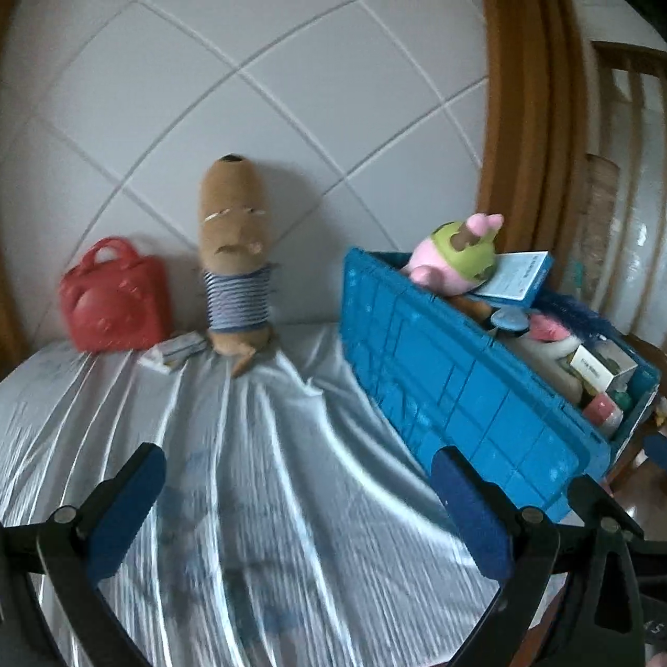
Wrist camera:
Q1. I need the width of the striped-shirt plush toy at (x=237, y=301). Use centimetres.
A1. roughly 14.9 centimetres

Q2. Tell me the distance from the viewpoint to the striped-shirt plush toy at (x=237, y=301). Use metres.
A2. 0.738 metres from the camera.

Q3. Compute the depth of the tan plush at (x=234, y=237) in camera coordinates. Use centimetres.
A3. It's 64.8 centimetres away.

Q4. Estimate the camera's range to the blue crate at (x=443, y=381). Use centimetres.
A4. Somewhere near 39.0 centimetres.

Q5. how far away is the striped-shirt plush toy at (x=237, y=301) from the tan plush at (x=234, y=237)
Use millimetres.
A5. I get 154 millimetres.

